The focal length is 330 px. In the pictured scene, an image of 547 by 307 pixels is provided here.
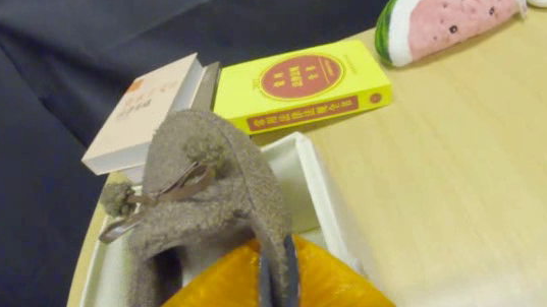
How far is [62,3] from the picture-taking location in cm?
64.0

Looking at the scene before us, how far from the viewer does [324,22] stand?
2.421ft

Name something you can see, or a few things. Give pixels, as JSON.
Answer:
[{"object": "open white storage box", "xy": [333, 199]}]

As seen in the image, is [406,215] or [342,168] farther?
[342,168]

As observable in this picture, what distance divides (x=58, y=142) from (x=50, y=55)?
0.966 ft

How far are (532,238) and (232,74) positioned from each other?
0.530 metres

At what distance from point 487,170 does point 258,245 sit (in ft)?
1.010

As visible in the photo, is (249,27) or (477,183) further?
(249,27)

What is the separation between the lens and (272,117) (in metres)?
0.476

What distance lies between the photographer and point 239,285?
0.369 feet

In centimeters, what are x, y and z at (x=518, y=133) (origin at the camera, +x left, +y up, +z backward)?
(-30.2, 1.1, -32.4)

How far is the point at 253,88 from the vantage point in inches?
20.13

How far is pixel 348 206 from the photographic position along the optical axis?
385 mm

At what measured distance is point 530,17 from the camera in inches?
17.03

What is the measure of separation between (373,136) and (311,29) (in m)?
0.448

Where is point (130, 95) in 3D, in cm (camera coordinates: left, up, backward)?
(29.2, 12.5, -61.6)

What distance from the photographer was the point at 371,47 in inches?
23.51

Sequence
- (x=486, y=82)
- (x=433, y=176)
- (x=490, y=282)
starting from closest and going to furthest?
(x=490, y=282)
(x=433, y=176)
(x=486, y=82)
